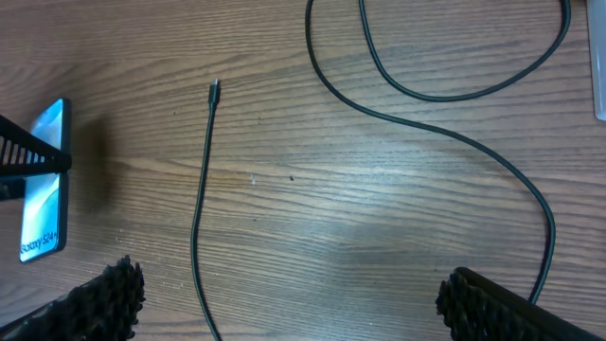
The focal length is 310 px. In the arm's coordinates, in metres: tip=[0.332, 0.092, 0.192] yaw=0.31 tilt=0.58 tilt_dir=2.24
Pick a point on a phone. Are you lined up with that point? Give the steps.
Phone: pixel (44, 202)
Spot straight below the gripper: (348, 229)
Gap right in the picture ≈ -0.277 m
Gap up in the picture ≈ 0.023 m
Picture right, in the arm's axes = (cos(yaw), sin(yaw)) = (cos(0.31), sin(0.31)) = (0.952, 0.305)
Picture up, in the arm's axes = (-sin(yaw), cos(yaw)) = (-0.305, 0.952)
Move = gap right × picture right + gap up × picture up = -0.277 × (0.952, 0.305) + 0.023 × (-0.305, 0.952) = (-0.271, -0.063) m
Target = tip + move = (0.332, 0.092) + (-0.271, -0.063) = (0.061, 0.029) m
Distance to move = √((-0.271)² + (-0.063)²) = 0.278 m
Lined up (within 0.02 m)? 0.278 ≥ 0.02, so no
